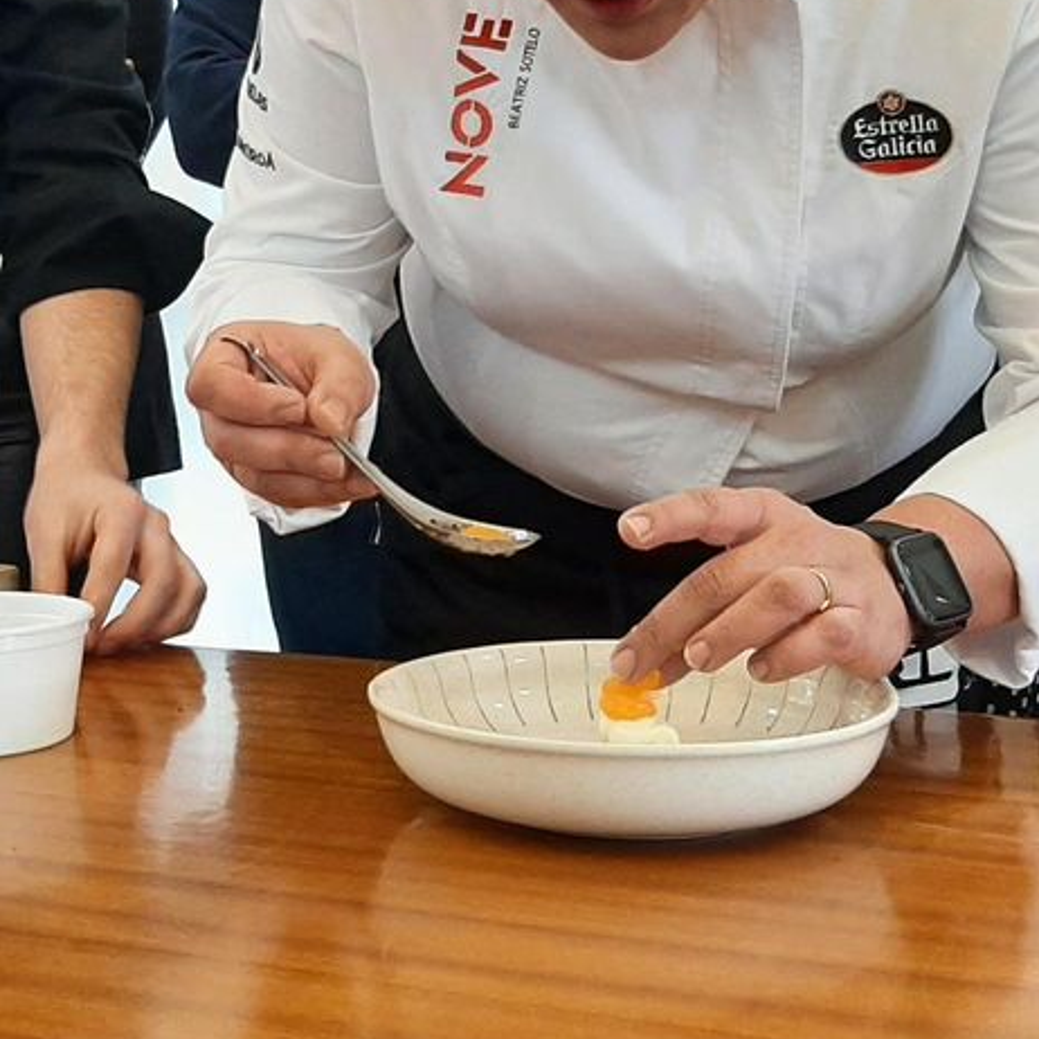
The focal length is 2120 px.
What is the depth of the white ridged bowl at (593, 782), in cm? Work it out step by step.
Opposite edges: (365, 696), (890, 742)
Actual size ≈ 23.2 cm
Apparent size = √((890 - 365)² + (742 - 696)²) = 527 px
Distance = focal length · actual size / apparent size = 2120 · 23.2 / 527 = 93.3 cm
